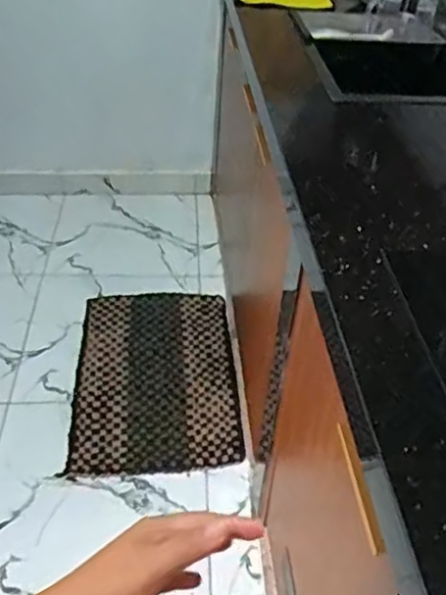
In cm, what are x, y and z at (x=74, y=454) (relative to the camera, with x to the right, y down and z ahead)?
(-35.0, 36.5, 153.3)

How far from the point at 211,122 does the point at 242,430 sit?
3.544 ft

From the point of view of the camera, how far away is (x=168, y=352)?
181.3 centimetres

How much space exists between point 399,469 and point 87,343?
1356 millimetres

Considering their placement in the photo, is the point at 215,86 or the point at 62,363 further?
the point at 215,86

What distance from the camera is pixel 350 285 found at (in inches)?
28.43

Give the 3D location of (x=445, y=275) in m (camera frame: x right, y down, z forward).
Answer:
(0.490, -0.048, 1.338)

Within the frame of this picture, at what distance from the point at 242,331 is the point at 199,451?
1.274 feet

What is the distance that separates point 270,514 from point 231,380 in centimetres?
42.4

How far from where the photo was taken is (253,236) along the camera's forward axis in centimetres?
201.7

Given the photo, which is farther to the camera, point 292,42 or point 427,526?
point 292,42

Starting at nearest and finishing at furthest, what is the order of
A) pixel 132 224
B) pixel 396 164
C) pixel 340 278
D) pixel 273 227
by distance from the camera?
pixel 340 278 → pixel 396 164 → pixel 273 227 → pixel 132 224

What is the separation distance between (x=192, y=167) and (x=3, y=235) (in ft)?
2.268

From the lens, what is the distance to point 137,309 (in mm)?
1891

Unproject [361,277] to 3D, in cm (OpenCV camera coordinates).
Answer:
(16.7, -2.4, 73.8)

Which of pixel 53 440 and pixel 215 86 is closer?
pixel 53 440

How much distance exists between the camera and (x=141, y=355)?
1.807 metres

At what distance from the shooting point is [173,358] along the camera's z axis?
5.909 ft

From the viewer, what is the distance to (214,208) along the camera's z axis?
2.308 m

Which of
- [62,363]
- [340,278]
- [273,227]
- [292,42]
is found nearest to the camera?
[340,278]

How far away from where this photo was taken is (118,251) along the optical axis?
2.071 metres

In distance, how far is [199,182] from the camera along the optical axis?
2276 millimetres

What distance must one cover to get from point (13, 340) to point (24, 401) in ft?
0.673
